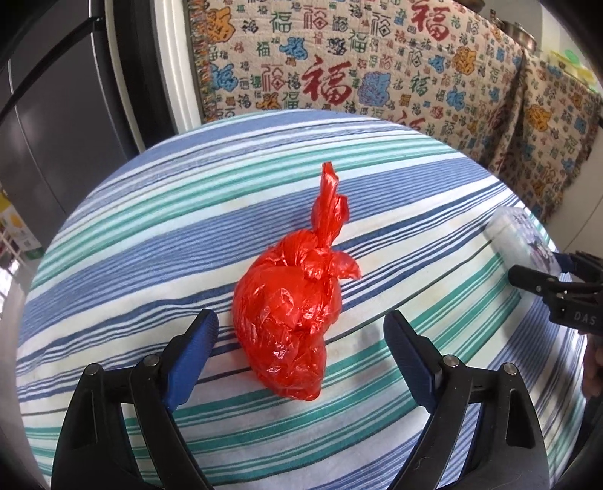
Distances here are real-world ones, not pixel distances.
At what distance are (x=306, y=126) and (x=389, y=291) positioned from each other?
0.257 metres

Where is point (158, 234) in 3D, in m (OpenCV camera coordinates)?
(-0.117, -0.013, 0.168)

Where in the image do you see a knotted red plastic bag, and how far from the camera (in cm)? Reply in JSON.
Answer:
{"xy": [290, 320], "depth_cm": 8.8}

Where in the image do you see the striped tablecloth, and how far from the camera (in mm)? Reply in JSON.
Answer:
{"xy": [150, 234], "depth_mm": 169}

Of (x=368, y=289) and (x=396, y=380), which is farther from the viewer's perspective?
(x=368, y=289)

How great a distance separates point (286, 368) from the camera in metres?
0.081

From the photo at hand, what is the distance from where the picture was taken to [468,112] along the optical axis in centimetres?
47.2

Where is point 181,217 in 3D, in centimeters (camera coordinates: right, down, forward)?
(-10.1, -2.7, 18.0)

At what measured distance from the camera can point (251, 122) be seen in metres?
0.307

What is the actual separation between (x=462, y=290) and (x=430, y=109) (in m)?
0.598

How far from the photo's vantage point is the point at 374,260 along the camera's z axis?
0.157 metres

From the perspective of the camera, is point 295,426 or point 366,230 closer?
point 295,426

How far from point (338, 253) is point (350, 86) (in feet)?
1.661

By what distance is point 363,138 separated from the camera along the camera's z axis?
27.9 centimetres

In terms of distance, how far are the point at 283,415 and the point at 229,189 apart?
7.31 inches

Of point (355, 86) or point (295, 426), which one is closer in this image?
point (295, 426)

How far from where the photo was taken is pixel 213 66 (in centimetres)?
36.4

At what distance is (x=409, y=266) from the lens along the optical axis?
0.154 metres

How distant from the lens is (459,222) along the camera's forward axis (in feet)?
0.607
